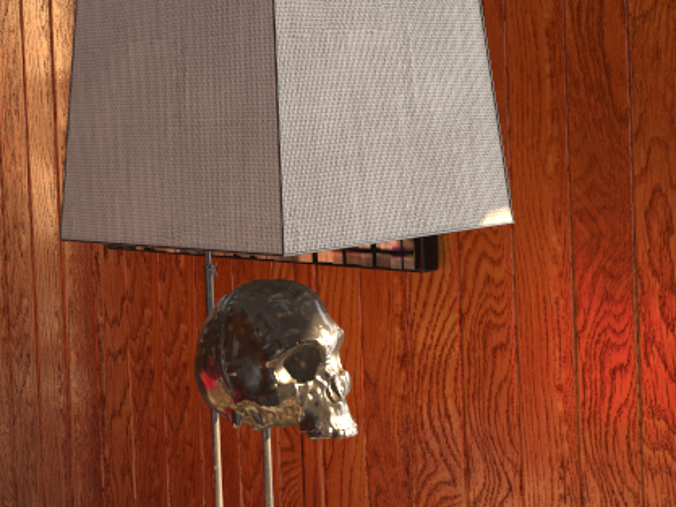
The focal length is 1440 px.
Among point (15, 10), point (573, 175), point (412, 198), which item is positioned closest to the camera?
point (412, 198)

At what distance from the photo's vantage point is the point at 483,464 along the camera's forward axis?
255cm

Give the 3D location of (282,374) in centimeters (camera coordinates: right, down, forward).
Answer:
(-5, 11, 138)

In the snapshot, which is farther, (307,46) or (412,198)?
(412,198)

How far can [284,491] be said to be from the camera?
115 inches

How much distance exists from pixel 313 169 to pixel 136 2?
0.25 m

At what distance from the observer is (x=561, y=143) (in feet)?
7.75

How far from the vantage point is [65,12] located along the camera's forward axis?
326 centimetres

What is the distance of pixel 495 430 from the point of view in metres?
2.53

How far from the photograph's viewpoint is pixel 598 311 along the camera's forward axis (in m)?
2.35

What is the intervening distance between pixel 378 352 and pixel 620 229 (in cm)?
58

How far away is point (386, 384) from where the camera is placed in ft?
8.83

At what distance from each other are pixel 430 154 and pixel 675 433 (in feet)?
3.64

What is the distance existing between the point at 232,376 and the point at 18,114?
220 cm

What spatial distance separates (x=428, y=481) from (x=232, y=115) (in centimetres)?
153

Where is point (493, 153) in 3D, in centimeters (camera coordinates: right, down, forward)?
(15, -10, 140)

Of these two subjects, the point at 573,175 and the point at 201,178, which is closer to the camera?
the point at 201,178

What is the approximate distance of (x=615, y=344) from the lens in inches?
92.0

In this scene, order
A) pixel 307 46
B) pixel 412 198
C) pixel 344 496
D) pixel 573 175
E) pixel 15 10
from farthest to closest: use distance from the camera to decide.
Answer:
pixel 15 10 → pixel 344 496 → pixel 573 175 → pixel 412 198 → pixel 307 46

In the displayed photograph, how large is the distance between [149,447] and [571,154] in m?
1.31

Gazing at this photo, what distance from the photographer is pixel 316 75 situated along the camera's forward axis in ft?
4.01

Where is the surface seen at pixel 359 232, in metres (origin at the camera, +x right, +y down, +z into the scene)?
(0.02, -0.02, 1.26)
